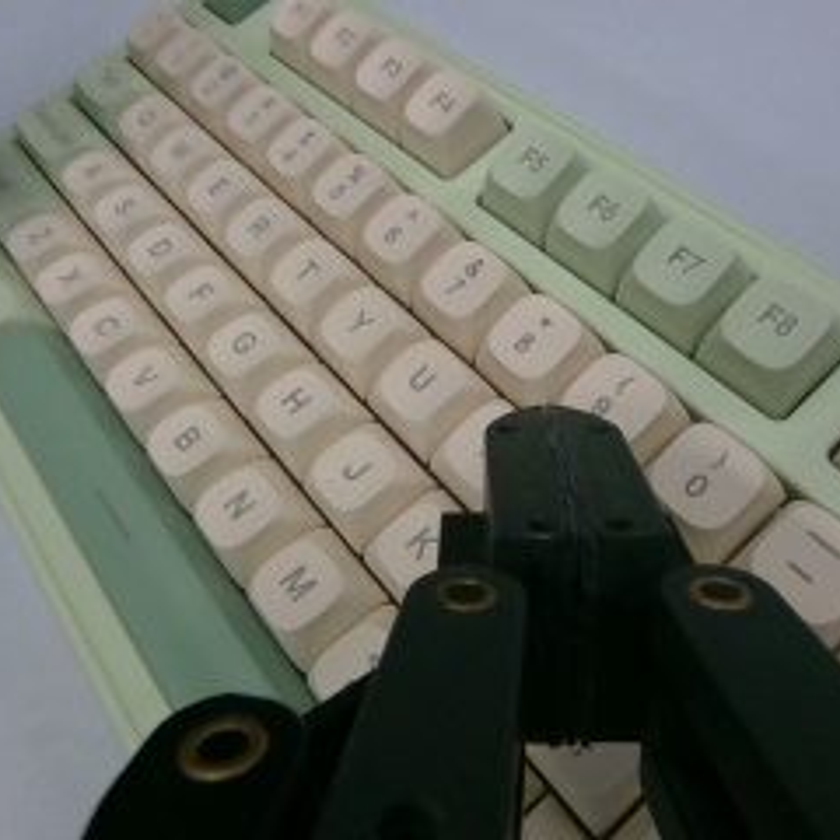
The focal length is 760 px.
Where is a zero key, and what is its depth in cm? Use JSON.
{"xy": [708, 484], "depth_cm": 11.3}
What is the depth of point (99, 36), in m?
0.275
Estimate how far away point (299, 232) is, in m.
0.160
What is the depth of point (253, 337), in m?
0.149
